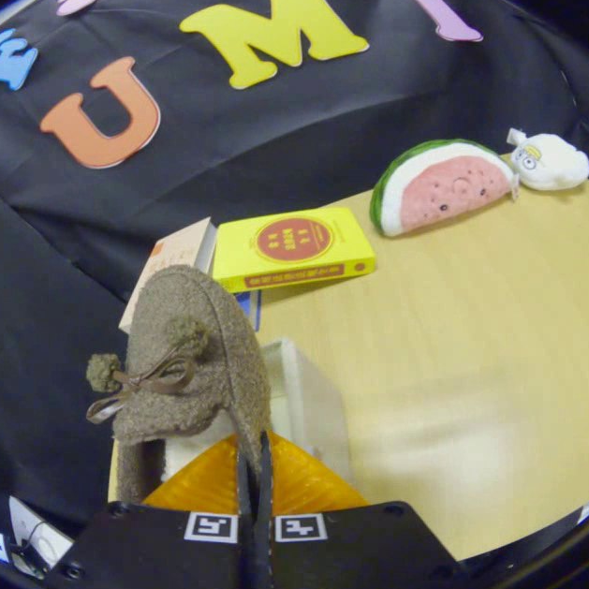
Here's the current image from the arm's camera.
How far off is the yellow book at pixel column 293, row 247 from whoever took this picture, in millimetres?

Approximately 490mm.

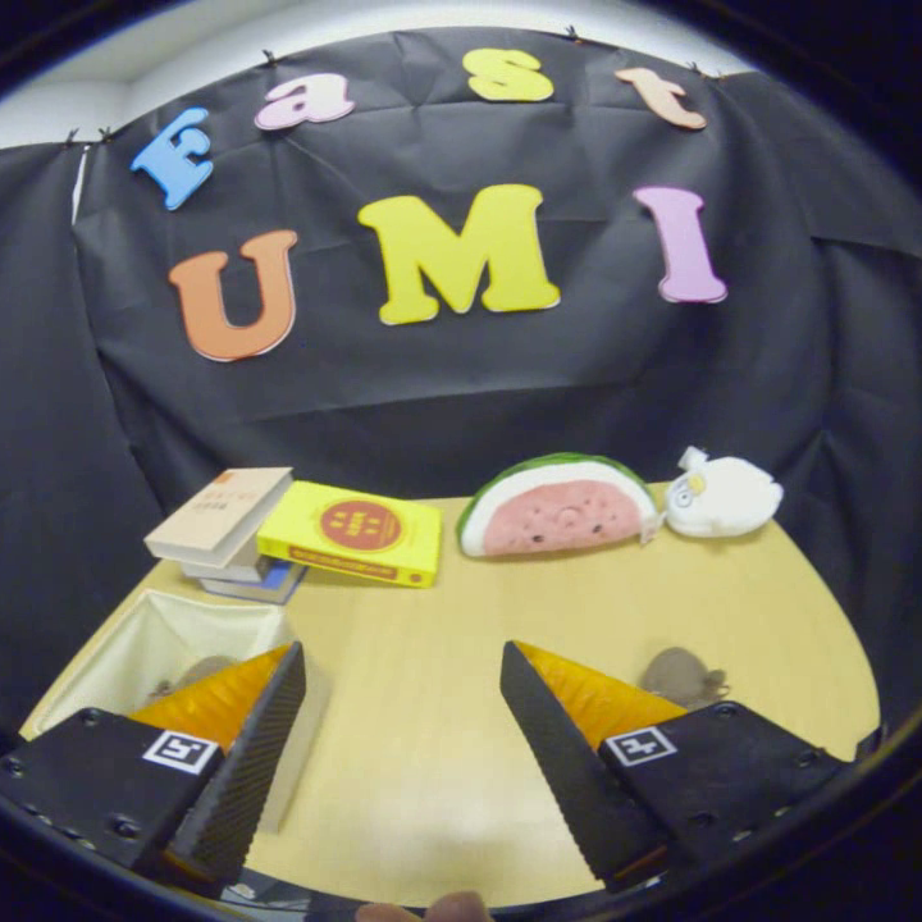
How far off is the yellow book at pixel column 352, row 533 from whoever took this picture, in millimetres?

Approximately 591mm.

